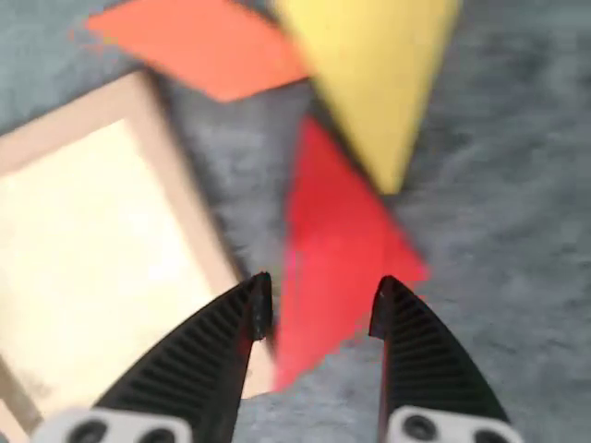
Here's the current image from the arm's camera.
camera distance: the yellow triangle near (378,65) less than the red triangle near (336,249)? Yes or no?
Yes

